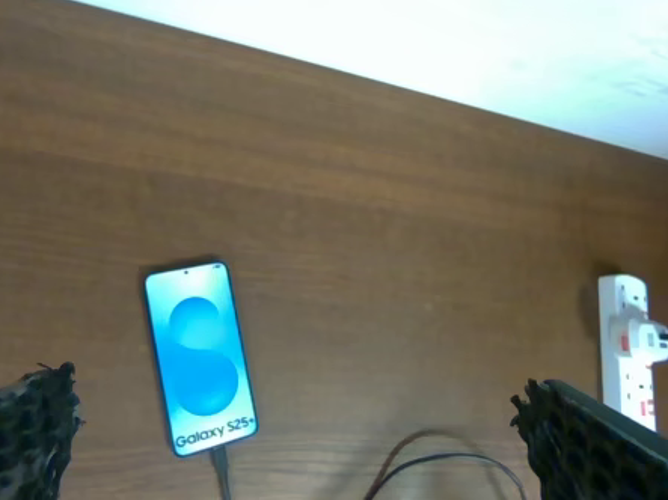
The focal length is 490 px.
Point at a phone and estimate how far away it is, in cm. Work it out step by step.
Position in the image: (192, 310)
Endpoints: (184, 266), (217, 444)
Size in the image = √((217 − 184)² + (444 − 266)²) = 181 px
Actual size ≈ 15.7 cm
Distance from the camera = focal length × actual size / size in the image = 490 × 15.7 / 181 = 42.5 cm
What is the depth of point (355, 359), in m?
0.49
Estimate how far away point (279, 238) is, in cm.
48.5
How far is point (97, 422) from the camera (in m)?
0.40
